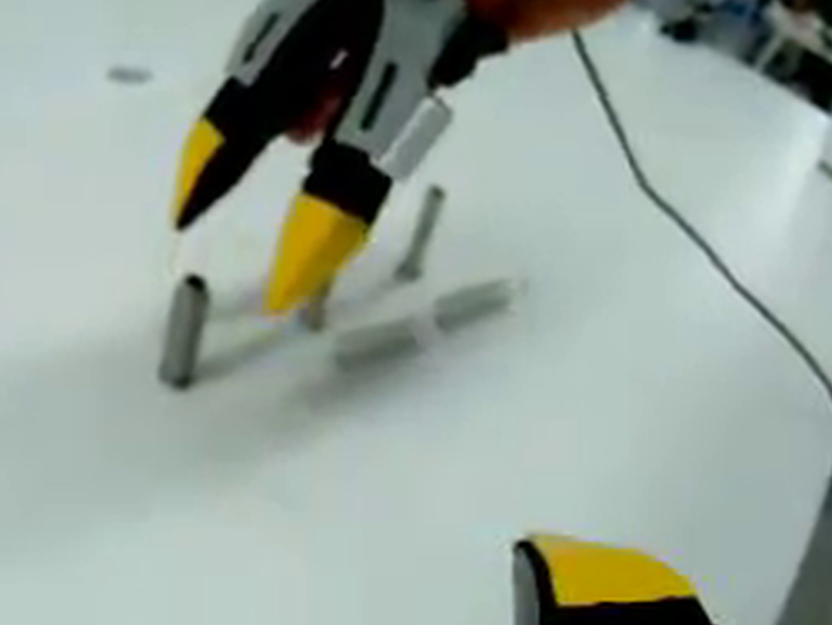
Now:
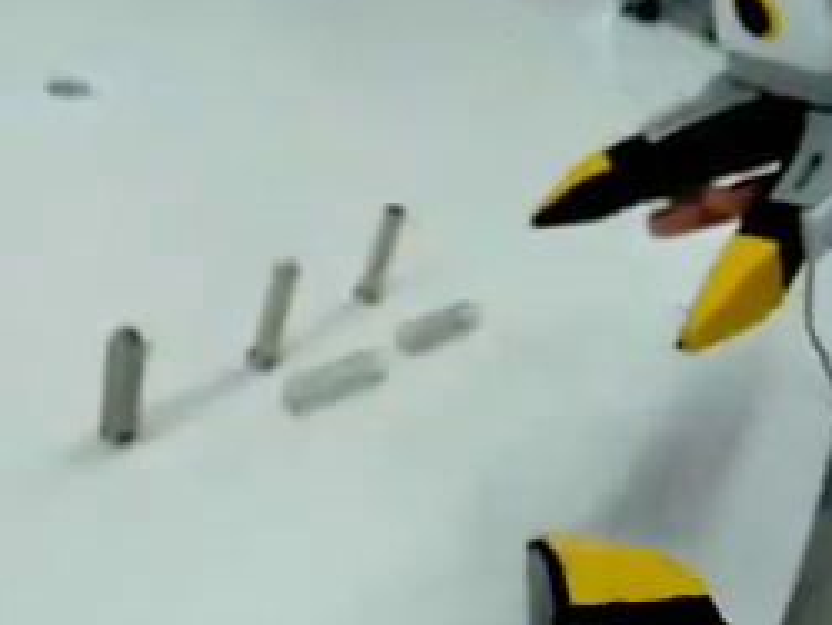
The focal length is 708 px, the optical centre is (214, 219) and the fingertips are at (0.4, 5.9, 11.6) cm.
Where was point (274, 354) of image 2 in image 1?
[322, 317]
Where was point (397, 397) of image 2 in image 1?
[435, 368]
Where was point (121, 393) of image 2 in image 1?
[182, 339]
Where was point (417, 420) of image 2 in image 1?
[452, 393]
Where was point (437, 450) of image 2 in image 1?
[471, 415]
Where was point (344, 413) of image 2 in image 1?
[386, 379]
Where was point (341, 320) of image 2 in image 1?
[383, 291]
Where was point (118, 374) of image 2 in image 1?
[180, 319]
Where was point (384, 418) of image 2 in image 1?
[422, 382]
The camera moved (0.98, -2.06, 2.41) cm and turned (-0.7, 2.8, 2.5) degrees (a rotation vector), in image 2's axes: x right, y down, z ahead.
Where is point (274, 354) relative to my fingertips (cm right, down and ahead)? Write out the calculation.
In image 1: (322, 317)
Lens distortion: small
Corrected for the turn = (322, 317) rotated by (0.7, -2.8, -2.5) degrees = (291, 304)
Disparity in y = 304 - 354 = -50 px
Pixels from centre = 304 - 219 = 85 px
Depth = (focal length * move down - pixels from centre * move ahead) / disparity = (708 * (-2.06) - 85 * 2.41) / (-50) = (-1458.48 - 204.85) / (-50) = -1663.33 / (-50) = 33.3 cm
Right of the camera = (x - centre x) * depth / focal length = (274 - 214) * 33.3 / 708 = 2.8 cm
Down from the camera = (y - centre y) * depth / focal length = (354 - 219) * 33.3 / 708 = 6.3 cm
From the fingertips = (right, down, depth) - fingertips = (2.8, 6.3, 33.3) - (0.4, 5.9, 11.6) = (2.4, 0.4, 21.7) cm
If I closed now, would that point be between the fingertips? no
